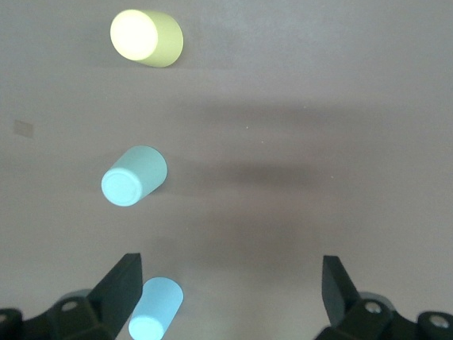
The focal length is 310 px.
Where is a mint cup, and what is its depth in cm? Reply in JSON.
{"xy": [140, 171], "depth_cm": 42.2}
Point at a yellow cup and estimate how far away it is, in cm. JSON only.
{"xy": [147, 37], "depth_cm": 35.4}
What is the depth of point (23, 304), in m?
0.574
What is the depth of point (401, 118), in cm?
45.5
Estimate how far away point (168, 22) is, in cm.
39.8
